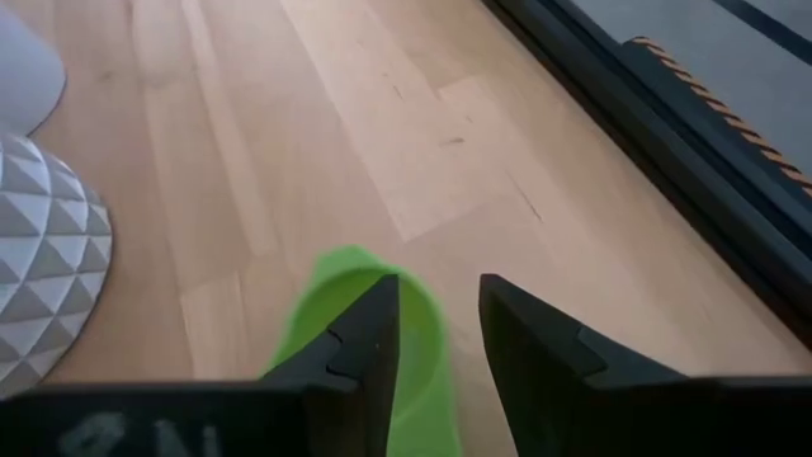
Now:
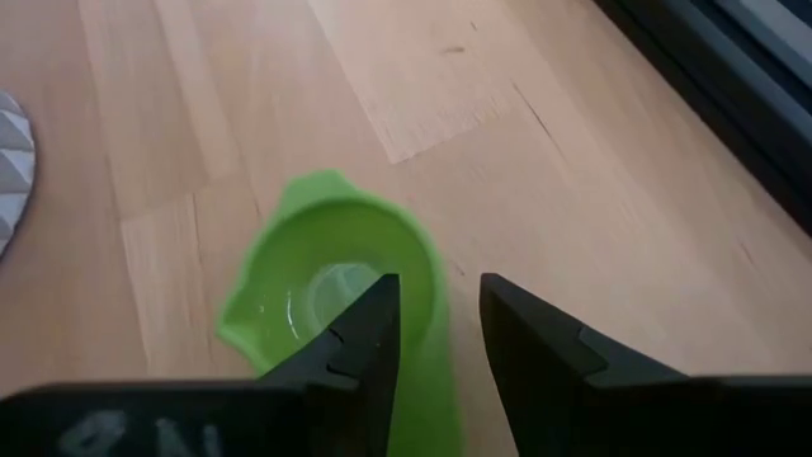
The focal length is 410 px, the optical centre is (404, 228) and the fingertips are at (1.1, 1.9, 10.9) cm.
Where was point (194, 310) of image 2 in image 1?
[241, 369]
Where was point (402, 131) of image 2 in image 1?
[413, 213]
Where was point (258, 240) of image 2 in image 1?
[294, 310]
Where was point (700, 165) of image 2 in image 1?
[668, 241]
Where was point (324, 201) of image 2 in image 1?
[350, 270]
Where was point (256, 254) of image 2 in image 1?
[293, 322]
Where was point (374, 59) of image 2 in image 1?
[388, 150]
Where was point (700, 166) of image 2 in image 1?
[668, 242]
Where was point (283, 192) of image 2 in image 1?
[314, 267]
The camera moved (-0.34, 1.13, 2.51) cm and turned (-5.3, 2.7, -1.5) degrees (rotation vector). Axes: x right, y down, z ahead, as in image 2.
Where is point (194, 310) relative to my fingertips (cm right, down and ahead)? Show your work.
In image 1: (241, 369)
Lens distortion: small
Without the rotation = (241, 369) rotated by (5.3, -2.7, 1.5) degrees = (220, 326)
Parallax in x = 220 - 194 = 26 px
Pixels from centre = 220 - 404 = -184 px
Depth = (focal length * move right - pixels from centre * move ahead) / parallax = (410 * (-0.34) - (-184) * 2.51) / 26 = (-139.4 - (-461.84)) / 26 = 322.44 / 26 = 12.4 cm
Right of the camera = (x - centre x) * depth / focal length = (194 - 404) * 12.4 / 410 = -6.4 cm
Down from the camera = (y - centre y) * depth / focal length = (310 - 228) * 12.4 / 410 = 2.5 cm
From the fingertips = (right, down, depth) - fingertips = (-6.4, 2.5, 12.4) - (1.1, 1.9, 10.9) = (-7.5, 0.6, 1.5) cm
Would closing now pinch that exact spot? no
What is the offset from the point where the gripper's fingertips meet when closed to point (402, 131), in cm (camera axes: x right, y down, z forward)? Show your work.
In image 1: (413, 213)
Lens distortion: small
Without the rotation = (413, 213) rotated by (5.3, -2.7, 1.5) degrees = (395, 175)
Parallax in y = 175 - 131 = 44 px
Pixels from centre = 175 - 228 = -53 px
Depth = (focal length * move down - pixels from centre * move ahead) / parallax = (410 * 1.13 - (-53) * 2.51) / 44 = (463.3 - (-133.03)) / 44 = 596.33 / 44 = 13.6 cm
Right of the camera = (x - centre x) * depth / focal length = (402 - 404) * 13.6 / 410 = -0.1 cm
Down from the camera = (y - centre y) * depth / focal length = (131 - 228) * 13.6 / 410 = -3.2 cm
From the fingertips = (right, down, depth) - fingertips = (-0.1, -3.2, 13.6) - (1.1, 1.9, 10.9) = (-1.2, -5.1, 2.7) cm
Would closing now pinch that exact spot? no
